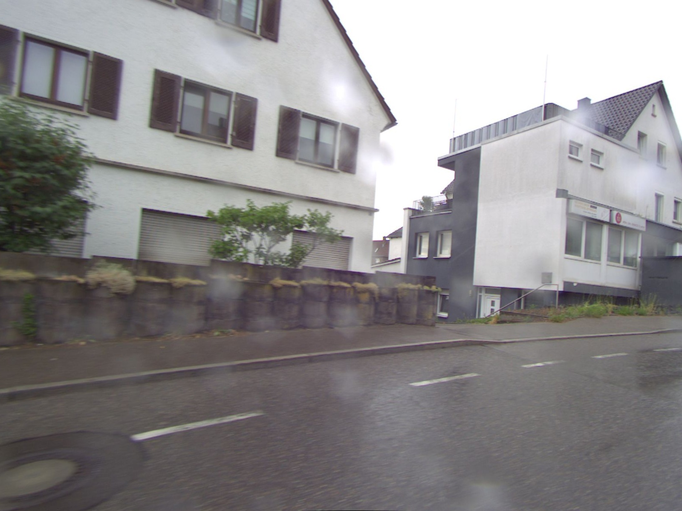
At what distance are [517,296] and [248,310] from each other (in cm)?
1305

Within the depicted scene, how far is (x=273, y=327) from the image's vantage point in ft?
24.3

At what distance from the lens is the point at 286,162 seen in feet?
36.6

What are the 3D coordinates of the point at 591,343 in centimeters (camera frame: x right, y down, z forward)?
(466, 158, 764)

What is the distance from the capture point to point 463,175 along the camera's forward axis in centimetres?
2008

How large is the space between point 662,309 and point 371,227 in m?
10.5

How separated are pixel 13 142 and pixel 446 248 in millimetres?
17930

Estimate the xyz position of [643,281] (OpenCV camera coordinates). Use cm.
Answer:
(1267, 105, 1715)

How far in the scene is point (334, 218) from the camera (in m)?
11.8

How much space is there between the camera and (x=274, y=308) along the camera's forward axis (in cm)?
761

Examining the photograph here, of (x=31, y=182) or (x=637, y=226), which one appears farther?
(x=637, y=226)

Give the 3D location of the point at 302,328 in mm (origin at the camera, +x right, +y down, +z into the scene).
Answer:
(-699, 1275, 7636)

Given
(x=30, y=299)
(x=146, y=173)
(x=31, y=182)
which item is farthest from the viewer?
(x=146, y=173)

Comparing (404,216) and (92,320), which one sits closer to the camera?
(92,320)

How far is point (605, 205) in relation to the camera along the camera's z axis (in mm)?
16526

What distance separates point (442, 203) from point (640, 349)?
15.1 m

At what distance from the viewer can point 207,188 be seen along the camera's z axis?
10245 mm

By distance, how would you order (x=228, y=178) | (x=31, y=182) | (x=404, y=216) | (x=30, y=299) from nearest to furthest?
(x=30, y=299), (x=31, y=182), (x=228, y=178), (x=404, y=216)

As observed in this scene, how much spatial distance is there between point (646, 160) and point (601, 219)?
830 cm

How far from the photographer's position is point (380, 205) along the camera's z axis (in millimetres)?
12155

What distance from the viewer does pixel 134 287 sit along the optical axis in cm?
650

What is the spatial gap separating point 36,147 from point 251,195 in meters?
4.90
